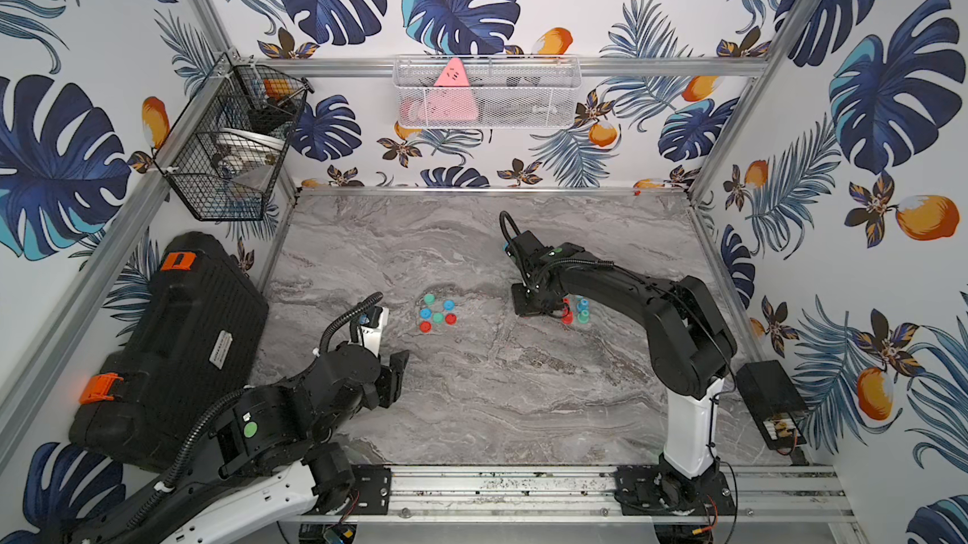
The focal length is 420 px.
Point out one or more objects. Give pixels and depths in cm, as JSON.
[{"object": "black power supply box", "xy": [777, 430], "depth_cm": 81.3}, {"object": "black wire basket", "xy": [225, 160], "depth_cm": 84.5}, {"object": "black plastic tool case", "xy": [196, 343], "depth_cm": 72.9}, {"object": "aluminium base rail", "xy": [420, 492], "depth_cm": 77.3}]
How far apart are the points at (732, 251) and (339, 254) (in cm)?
102.5
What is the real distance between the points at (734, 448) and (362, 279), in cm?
86.5
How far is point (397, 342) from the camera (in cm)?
95.0
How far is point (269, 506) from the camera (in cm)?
59.0
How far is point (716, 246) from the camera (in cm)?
118.1
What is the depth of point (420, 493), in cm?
77.3
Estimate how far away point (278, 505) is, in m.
0.598
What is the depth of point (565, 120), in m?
0.931
